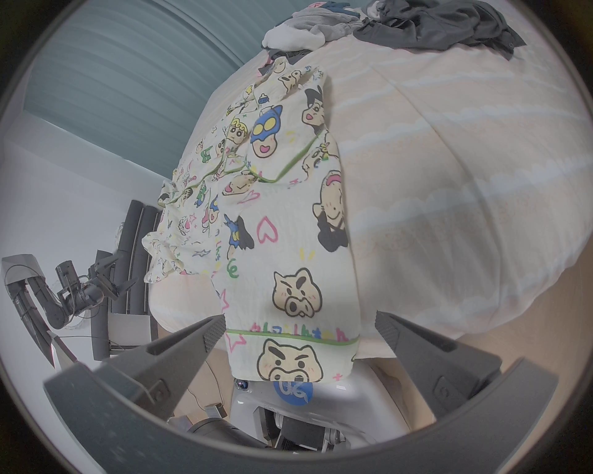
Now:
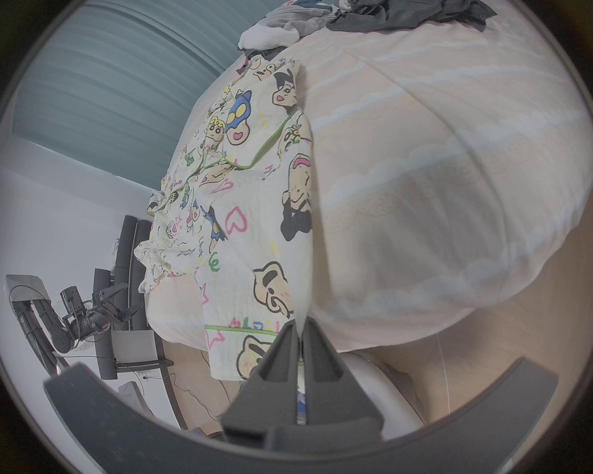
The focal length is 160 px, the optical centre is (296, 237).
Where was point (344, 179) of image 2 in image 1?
[367, 211]
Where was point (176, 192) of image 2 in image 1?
[191, 188]
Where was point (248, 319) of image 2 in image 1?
[268, 323]
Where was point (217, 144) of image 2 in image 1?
[237, 146]
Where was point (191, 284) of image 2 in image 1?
[205, 284]
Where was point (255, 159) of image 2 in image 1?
[282, 173]
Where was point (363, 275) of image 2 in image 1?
[374, 300]
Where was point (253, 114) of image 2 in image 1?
[282, 130]
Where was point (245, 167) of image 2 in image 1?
[271, 180]
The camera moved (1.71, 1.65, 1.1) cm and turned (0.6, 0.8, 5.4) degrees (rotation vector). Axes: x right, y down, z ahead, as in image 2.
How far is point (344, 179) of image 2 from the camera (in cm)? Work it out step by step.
In image 1: (367, 211)
Lens distortion: small
With the camera's turn undone = (367, 211) rotated by (-0.6, -0.8, -5.4) degrees = (362, 206)
Shift in y = 206 − 179 = 27 px
Pixels from centre = 206 − 237 = -31 px
Depth = (focal length × move down − pixels from centre × move ahead) / shift = (160 × 1.65 − (-31) × 1.1) / 27 = (264 − (-34.1)) / 27 = 298.1 / 27 = 11.0 cm
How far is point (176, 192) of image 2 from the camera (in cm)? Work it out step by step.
In image 1: (191, 188)
Lens distortion: too large to triangulate
Depth ≈ 29.1 cm
